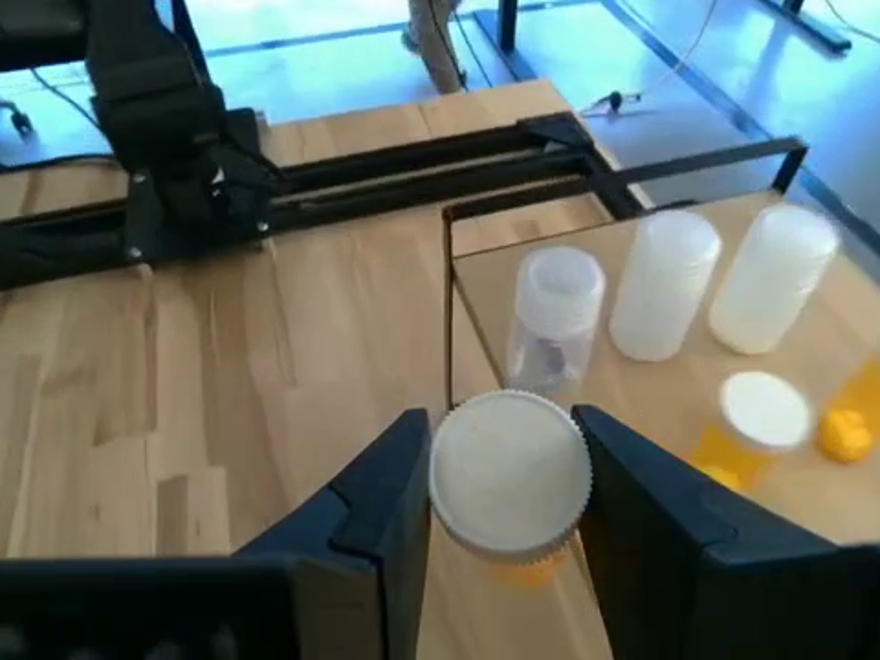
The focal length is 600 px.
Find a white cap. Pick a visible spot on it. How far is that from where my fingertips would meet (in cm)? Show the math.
Where the fingertips would meet: at (505, 431), depth ≈ 10.9 cm
White cap: at (512, 464), depth ≈ 9.1 cm
Ahead = object depth - fingertip depth = 9.1 - 10.9 = -1.8 cm
Right of the fingertips ≈ -0.1 cm
Down from the fingertips ≈ 0.2 cm
Distance = √(ahead² + right² + down²) = √((-1.8)² + (-0.1)² + 0.2²) = 1.8 cm
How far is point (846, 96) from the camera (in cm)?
224.7
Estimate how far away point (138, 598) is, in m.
0.035
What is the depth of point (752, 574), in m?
0.052
